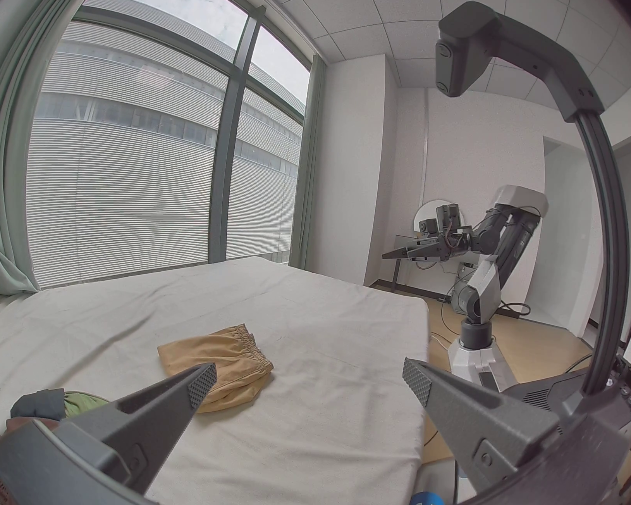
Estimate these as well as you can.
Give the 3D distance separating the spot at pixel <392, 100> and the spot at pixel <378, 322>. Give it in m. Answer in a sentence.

The distance is about 2.67 metres.

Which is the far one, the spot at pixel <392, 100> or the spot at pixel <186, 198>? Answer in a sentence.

That's the spot at pixel <392, 100>.

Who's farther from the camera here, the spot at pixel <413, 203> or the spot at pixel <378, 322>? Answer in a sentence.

The spot at pixel <413, 203> is the farther one.

